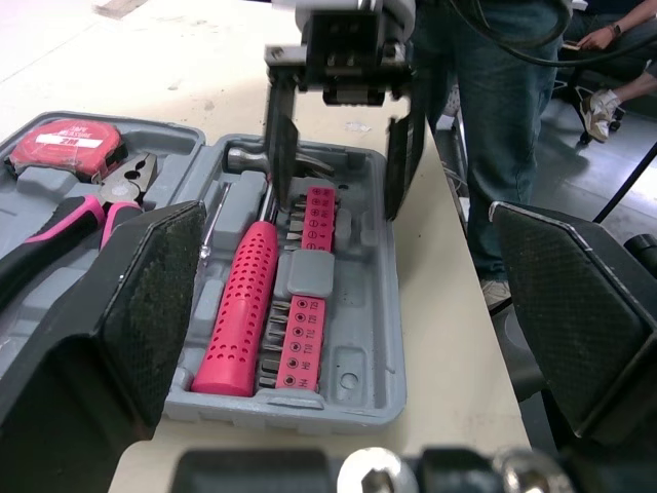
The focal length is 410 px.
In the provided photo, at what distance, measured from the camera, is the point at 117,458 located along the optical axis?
6.5 centimetres

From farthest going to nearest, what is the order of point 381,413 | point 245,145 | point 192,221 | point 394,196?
point 245,145 > point 394,196 > point 381,413 > point 192,221

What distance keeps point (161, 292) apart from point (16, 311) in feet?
0.515

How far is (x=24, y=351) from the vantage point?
0.175ft

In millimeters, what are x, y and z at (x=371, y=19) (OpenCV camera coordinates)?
(20, -108, 189)

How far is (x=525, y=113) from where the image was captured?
0.780 m

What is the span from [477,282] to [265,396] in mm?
142

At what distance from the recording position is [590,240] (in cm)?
6.8

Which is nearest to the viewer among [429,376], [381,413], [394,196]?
[381,413]

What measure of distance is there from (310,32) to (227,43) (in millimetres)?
336

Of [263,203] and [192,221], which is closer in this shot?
[192,221]

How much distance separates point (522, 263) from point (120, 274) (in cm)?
7.7

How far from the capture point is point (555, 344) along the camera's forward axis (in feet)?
0.242

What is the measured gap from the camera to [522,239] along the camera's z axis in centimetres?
8.5

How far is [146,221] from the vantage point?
0.075 m

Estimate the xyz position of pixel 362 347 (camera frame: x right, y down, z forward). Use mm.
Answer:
(16, 47, 187)

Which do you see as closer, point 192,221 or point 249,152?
point 192,221

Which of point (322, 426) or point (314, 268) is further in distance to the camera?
point (314, 268)

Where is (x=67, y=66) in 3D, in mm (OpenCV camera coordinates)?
(-261, -180, 397)

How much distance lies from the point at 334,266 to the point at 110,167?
0.167 m

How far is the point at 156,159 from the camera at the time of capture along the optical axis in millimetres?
265

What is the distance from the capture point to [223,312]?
0.181 metres

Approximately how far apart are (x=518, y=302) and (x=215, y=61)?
446 millimetres
